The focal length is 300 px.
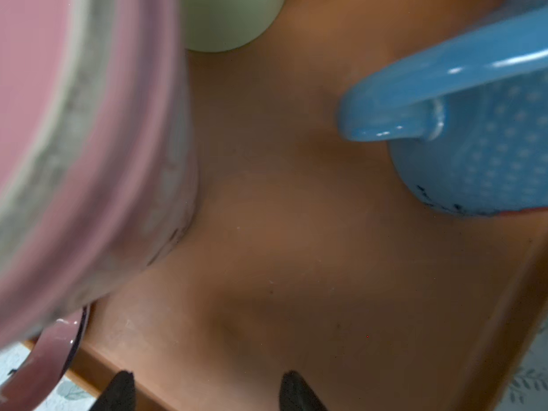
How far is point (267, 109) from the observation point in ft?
0.512

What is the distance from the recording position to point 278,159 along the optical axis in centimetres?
15.5

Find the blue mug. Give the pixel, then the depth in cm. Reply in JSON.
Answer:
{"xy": [535, 118], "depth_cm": 10.9}

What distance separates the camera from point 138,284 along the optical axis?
133 millimetres

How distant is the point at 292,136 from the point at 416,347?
0.115 meters

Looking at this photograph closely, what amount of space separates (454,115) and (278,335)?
0.112 m

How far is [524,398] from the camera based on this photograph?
0.178 metres

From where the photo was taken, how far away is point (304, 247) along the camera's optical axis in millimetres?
154

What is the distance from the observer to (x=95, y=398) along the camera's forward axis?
127 mm

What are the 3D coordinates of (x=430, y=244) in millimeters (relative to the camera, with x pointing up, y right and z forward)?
(-19, 75, 170)

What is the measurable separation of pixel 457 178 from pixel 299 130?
0.068 m

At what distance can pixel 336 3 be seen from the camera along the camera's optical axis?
170 millimetres

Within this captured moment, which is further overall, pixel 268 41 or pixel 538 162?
pixel 268 41

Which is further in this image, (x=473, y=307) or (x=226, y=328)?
(x=473, y=307)

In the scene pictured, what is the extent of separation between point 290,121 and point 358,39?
54 millimetres

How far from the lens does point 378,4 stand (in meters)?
0.175

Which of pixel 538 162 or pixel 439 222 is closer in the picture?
pixel 538 162

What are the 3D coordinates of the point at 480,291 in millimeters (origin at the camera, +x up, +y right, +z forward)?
(-41, 99, 174)
